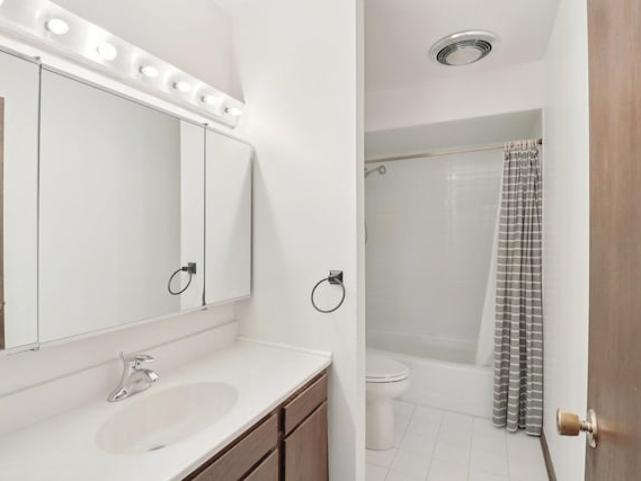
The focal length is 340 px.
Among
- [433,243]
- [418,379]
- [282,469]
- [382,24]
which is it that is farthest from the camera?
[433,243]

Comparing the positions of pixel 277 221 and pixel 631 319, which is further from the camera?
pixel 277 221

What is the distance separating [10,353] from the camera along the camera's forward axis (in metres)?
1.00

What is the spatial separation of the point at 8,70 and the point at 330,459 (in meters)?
1.93

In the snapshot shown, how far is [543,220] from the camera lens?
2229 millimetres

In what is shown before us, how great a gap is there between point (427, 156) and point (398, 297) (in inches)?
56.4

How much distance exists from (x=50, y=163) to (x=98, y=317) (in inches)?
21.3

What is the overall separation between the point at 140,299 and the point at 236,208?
0.64 m

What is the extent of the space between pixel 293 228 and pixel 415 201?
6.68 feet

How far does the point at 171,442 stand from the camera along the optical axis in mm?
1257

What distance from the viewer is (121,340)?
4.44 feet

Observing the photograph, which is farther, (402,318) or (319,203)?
(402,318)

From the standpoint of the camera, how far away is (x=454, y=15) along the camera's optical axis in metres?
1.85

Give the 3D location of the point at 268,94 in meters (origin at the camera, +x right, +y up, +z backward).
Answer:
(-0.28, 0.78, -1.83)

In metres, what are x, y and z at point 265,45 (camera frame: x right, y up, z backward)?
(-0.29, 1.04, -1.83)

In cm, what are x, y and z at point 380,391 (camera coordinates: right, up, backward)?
(38, -95, -216)

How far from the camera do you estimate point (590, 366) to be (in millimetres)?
767

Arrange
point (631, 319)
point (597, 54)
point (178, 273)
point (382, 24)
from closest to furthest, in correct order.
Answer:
1. point (631, 319)
2. point (597, 54)
3. point (178, 273)
4. point (382, 24)

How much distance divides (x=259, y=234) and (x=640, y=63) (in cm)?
159

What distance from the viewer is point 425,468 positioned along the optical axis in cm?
202

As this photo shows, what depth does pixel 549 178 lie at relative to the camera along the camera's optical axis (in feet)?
6.62

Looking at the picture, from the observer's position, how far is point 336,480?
1.63 m
